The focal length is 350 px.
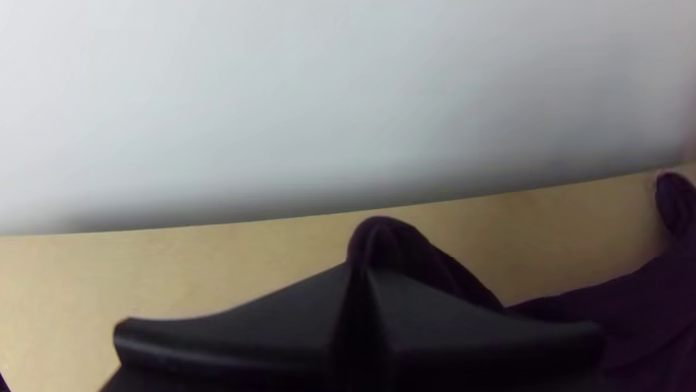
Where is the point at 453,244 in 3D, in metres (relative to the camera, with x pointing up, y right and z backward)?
(-0.039, 0.083, -0.268)

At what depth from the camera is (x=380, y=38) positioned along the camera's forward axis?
317 mm

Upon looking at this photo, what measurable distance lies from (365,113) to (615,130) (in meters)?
0.430

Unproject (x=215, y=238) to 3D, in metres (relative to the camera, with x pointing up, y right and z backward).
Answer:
(-0.035, -0.107, -0.269)

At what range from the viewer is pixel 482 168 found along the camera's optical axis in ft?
1.449

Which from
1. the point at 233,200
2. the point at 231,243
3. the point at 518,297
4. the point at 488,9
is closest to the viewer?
the point at 518,297

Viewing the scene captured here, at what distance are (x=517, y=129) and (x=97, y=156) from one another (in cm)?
52.8

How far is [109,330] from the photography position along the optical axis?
19.4 centimetres

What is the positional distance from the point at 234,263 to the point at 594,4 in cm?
49.4

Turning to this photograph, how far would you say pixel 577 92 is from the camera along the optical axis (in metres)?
0.391

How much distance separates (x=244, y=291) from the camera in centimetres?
23.1

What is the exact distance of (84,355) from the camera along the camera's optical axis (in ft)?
0.570

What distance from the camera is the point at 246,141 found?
0.364 m

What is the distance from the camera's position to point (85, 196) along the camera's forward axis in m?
0.365

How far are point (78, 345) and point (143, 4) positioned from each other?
29.7cm

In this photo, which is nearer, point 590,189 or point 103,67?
point 103,67

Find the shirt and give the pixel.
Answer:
(402, 250)

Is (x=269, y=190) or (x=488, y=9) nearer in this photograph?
(x=488, y=9)
